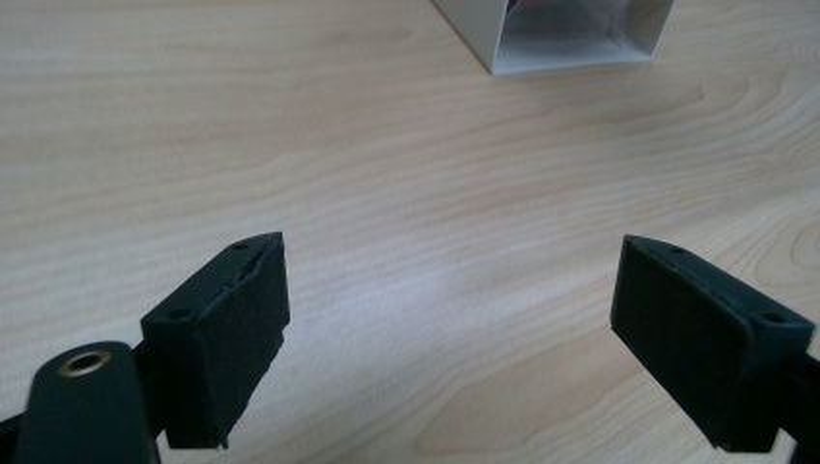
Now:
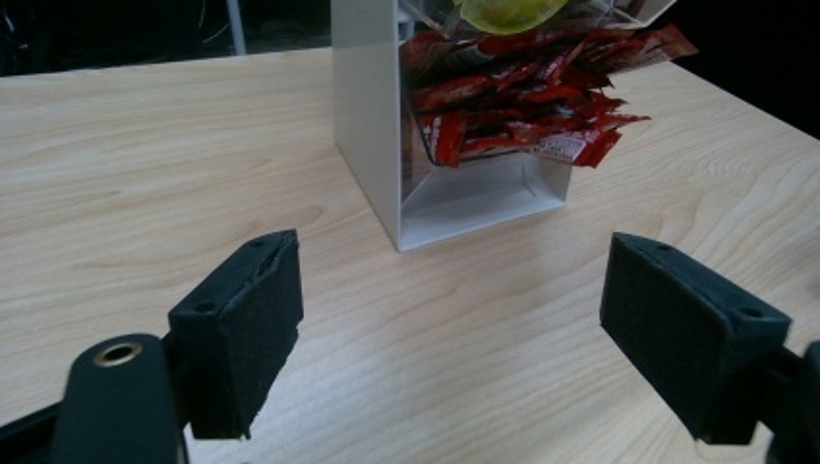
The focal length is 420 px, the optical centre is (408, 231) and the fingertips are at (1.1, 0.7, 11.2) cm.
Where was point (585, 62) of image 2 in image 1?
out of view
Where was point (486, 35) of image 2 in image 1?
out of view
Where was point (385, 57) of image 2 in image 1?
out of view
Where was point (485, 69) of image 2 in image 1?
out of view
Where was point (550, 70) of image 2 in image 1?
out of view
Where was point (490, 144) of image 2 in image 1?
out of view
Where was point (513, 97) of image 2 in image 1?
out of view
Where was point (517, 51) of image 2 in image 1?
out of view
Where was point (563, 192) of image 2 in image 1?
[650, 48]
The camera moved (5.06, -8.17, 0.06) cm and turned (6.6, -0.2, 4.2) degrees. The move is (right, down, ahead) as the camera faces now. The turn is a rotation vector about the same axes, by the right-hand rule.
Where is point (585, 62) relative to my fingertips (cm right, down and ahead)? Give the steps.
In image 1: out of view, so can't triangulate
Depth by eye ≈ 21.3 cm
Right of the camera = (x - centre x) × depth / focal length = (585 - 408) × 21.3 / 420 = 9.0 cm
Down from the camera = (y - centre y) × depth / focal length = (62 - 231) × 21.3 / 420 = -8.6 cm
From the fingertips = (right, down, depth) - fingertips = (9.0, -8.6, 21.3) - (1.1, 0.7, 11.2) = (7.9, -9.3, 10.1) cm
Between the fingers? no
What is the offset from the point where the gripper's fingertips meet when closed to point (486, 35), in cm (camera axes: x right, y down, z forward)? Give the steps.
In image 1: out of view, so can't triangulate
Depth by eye ≈ 17.9 cm
Right of the camera = (x - centre x) × depth / focal length = (486 - 408) × 17.9 / 420 = 3.3 cm
Down from the camera = (y - centre y) × depth / focal length = (35 - 231) × 17.9 / 420 = -8.4 cm
From the fingertips = (right, down, depth) - fingertips = (3.3, -8.4, 17.9) - (1.1, 0.7, 11.2) = (2.2, -9.1, 6.7) cm
Between the fingers? no
